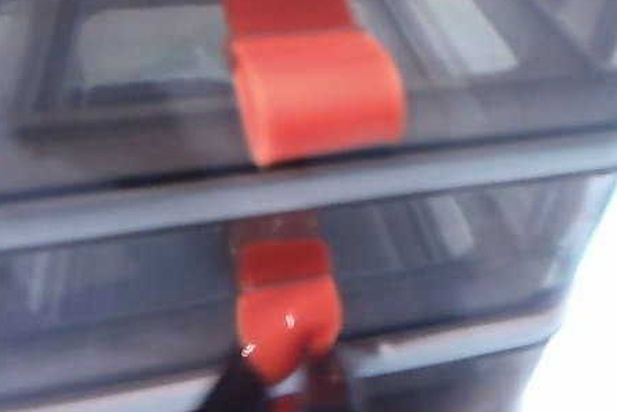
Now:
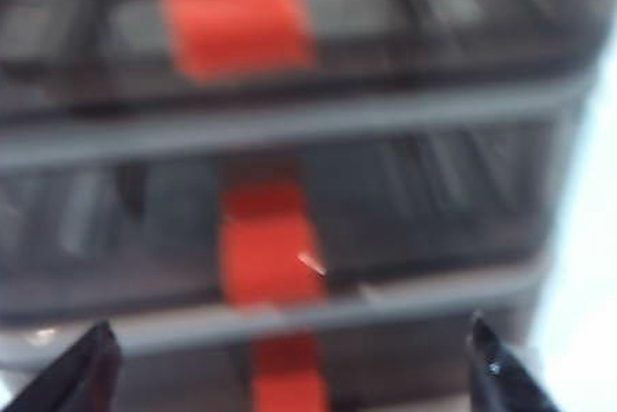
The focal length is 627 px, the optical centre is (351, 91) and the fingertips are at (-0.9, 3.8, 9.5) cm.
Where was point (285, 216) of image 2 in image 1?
[312, 282]
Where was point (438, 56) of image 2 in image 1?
[494, 114]
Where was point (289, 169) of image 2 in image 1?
[308, 228]
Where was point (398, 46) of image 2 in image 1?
[446, 102]
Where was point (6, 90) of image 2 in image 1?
[12, 162]
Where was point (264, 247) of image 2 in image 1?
[291, 320]
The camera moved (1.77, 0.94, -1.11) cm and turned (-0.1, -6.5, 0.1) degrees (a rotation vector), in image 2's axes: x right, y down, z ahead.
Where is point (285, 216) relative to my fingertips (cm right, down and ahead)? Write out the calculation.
In image 1: (312, 282)
Lens distortion: small
With the camera's turn undone = (312, 282) rotated by (0.1, 6.5, -0.1) degrees = (384, 281)
Disparity in x = 384 - 285 = 99 px
Pixels from centre = 384 - 351 = 33 px
Depth = (focal length × move right - pixels from centre × move ahead) / disparity = (627 × 1.77 - 33 × (-1.11)) / 99 = (1109.79 - (-36.63)) / 99 = 1146.42 / 99 = 11.6 cm
Right of the camera = (x - centre x) × depth / focal length = (285 - 351) × 11.6 / 627 = -1.2 cm
Down from the camera = (y - centre y) × depth / focal length = (216 - 91) × 11.6 / 627 = 2.3 cm
From the fingertips = (right, down, depth) - fingertips = (-1.2, 2.3, 11.6) - (-0.9, 3.8, 9.5) = (-0.3, -1.5, 2.1) cm
Would the fingertips close on that exact spot? no
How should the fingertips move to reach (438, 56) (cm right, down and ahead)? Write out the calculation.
In image 1: (494, 114)
Lens distortion: small
With the camera's turn undone = (494, 114) rotated by (0.1, 6.5, -0.1) degrees = (571, 113)
Disparity in x = 571 - 438 = 133 px
Pixels from centre = 571 - 351 = 220 px
Depth = (focal length × move right - pixels from centre × move ahead) / disparity = (627 × 1.77 - 220 × (-1.11)) / 133 = (1109.79 - (-244.2)) / 133 = 1353.99 / 133 = 10.2 cm
Right of the camera = (x - centre x) × depth / focal length = (438 - 351) × 10.2 / 627 = 1.4 cm
Down from the camera = (y - centre y) × depth / focal length = (56 - 91) × 10.2 / 627 = -0.6 cm
From the fingertips = (right, down, depth) - fingertips = (1.4, -0.6, 10.2) - (-0.9, 3.8, 9.5) = (2.3, -4.4, 0.7) cm
Would the fingertips close on that exact spot? no
